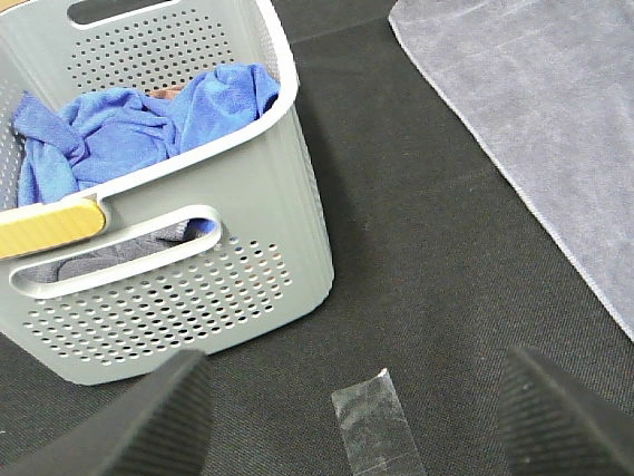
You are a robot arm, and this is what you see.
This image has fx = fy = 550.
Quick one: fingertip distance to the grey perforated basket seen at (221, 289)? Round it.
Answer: approximately 27 cm
